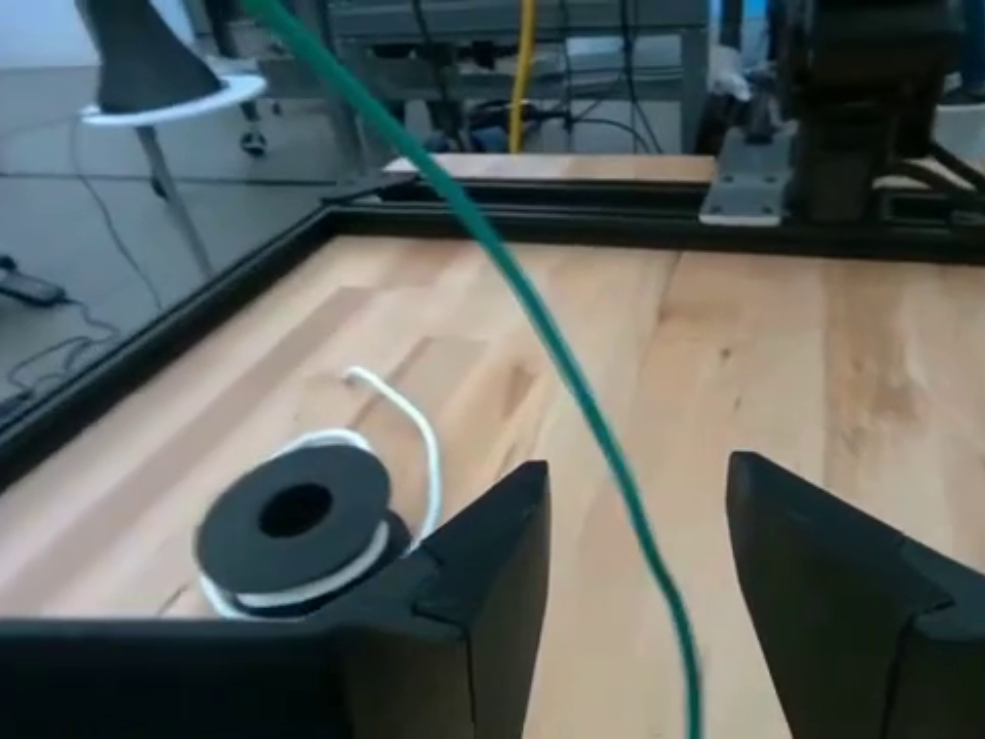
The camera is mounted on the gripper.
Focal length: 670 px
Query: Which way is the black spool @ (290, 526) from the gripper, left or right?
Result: Left.
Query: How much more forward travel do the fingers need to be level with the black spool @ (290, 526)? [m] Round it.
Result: 0.11m.
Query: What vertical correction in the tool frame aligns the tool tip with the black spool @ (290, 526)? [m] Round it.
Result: Down by 0.08m.
